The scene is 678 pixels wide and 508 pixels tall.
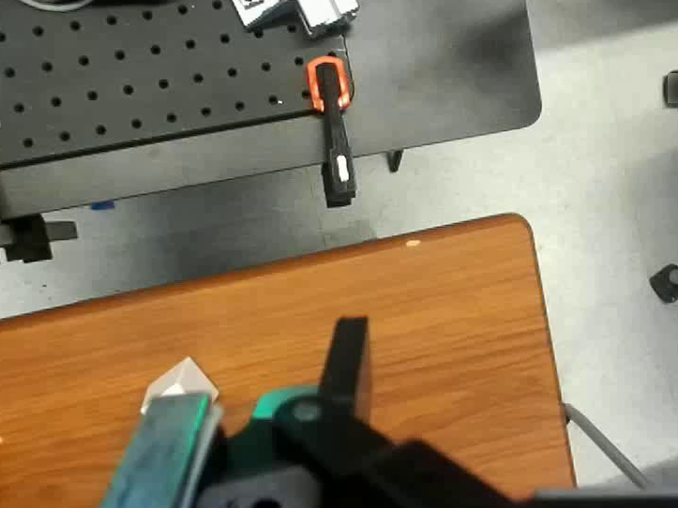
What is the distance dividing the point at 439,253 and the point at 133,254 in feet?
2.802

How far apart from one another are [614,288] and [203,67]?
1.018 meters

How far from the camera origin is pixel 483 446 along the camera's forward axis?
1.725ft

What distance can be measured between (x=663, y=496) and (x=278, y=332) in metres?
0.433

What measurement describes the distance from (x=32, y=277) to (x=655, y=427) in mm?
1200

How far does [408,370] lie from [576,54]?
0.973 m

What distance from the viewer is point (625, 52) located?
1277 mm

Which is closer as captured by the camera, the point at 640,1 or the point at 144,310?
the point at 144,310

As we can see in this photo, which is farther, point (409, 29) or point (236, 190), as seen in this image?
point (236, 190)

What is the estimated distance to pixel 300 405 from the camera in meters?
0.117

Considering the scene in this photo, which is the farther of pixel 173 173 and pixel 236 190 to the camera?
pixel 236 190

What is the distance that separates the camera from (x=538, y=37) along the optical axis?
4.161 ft

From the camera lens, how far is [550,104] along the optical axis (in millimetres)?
1276

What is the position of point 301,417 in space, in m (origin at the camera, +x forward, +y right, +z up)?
(0.114, -0.006, -0.027)

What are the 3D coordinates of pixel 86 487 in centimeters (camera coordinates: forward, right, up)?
(51.4, -17.6, -16.6)

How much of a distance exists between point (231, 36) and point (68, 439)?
316mm

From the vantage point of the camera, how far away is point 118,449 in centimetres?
51.4

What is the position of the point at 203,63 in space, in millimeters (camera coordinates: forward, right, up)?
(542, -100, 144)

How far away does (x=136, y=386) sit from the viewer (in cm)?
51.1

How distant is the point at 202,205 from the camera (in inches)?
49.49

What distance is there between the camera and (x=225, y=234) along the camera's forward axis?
126.1 cm
